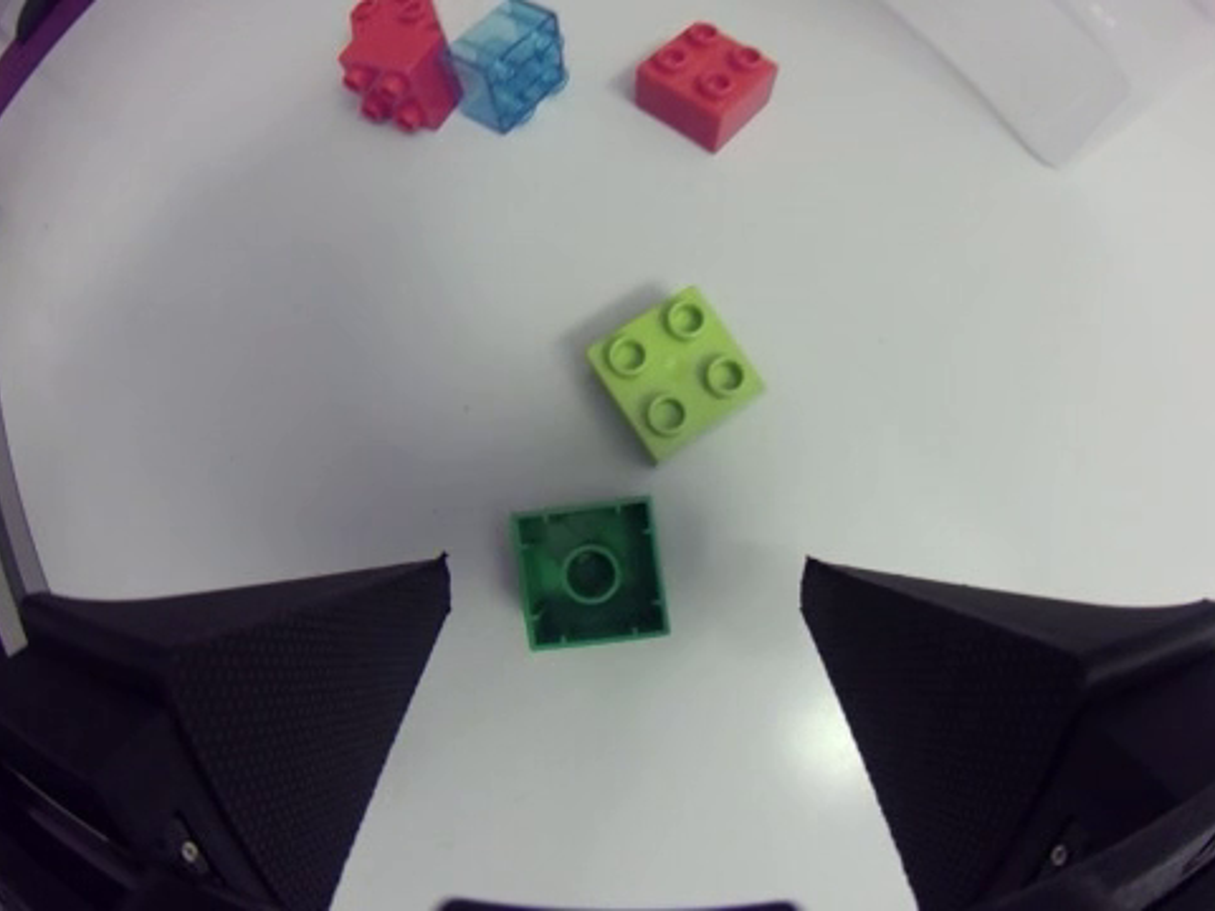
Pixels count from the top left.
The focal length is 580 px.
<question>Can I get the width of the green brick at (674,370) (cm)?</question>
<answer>Just about 3.1 centimetres.</answer>
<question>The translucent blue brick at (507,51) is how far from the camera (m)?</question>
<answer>0.135 metres, roughly.</answer>
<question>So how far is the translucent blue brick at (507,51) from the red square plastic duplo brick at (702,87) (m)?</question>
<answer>0.056 metres or so.</answer>
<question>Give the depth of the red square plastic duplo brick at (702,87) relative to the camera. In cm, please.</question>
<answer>Looks like 14.2 centimetres.</answer>
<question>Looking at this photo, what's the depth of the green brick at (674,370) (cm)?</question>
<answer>Somewhere near 13.3 centimetres.</answer>
